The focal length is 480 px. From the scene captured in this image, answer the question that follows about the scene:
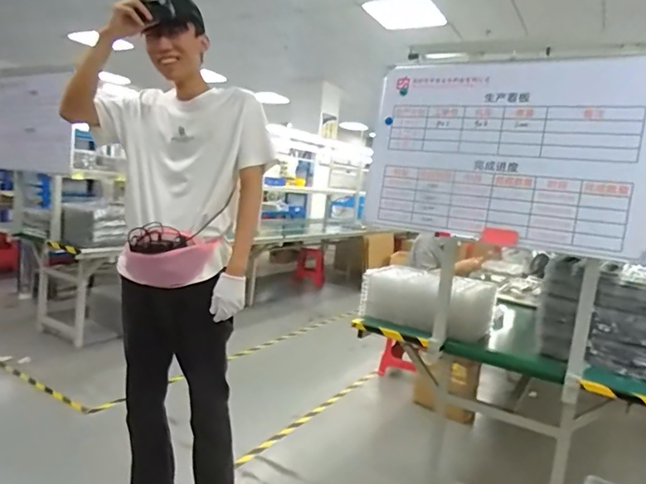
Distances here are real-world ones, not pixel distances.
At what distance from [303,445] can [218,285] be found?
4.189 feet

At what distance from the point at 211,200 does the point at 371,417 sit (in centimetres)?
167.7

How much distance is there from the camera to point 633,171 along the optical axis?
1.35m

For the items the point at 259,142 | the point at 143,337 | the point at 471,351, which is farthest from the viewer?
the point at 471,351

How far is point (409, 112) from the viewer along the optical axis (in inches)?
66.45

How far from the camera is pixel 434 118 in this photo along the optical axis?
5.388 ft

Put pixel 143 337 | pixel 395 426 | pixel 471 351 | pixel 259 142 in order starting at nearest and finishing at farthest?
pixel 259 142 → pixel 143 337 → pixel 471 351 → pixel 395 426

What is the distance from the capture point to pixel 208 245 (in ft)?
4.63

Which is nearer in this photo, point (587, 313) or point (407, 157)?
point (587, 313)

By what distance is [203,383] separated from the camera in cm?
160.5

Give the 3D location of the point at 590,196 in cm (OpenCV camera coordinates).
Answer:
(78.6, -13.6, 140.5)

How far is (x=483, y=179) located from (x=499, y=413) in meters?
0.99

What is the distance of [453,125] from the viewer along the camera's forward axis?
1606mm

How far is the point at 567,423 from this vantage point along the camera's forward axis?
5.543 ft

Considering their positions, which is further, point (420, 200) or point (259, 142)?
point (420, 200)

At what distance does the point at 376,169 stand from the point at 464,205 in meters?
0.34

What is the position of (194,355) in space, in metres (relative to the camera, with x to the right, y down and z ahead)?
(-0.432, 0.383, 1.605)

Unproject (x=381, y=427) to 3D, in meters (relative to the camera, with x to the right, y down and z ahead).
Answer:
(0.302, 0.952, 2.453)

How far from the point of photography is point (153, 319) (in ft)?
5.21

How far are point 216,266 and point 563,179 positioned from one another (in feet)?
3.53

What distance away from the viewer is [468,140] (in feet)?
5.20

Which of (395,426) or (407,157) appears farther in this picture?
(395,426)

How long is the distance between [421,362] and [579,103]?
176.8 cm
